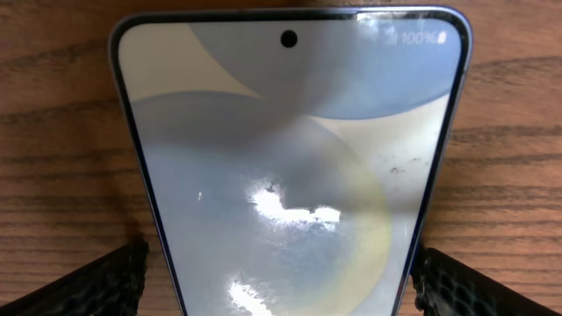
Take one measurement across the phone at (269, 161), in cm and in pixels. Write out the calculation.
Real span ~ 7.9 cm
Edge pixels: (140, 161), (439, 161)
Span in pixels = 439 - 140 = 299 px
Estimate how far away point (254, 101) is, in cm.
6.8
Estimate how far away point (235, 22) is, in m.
0.061
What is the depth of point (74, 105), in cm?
7.1
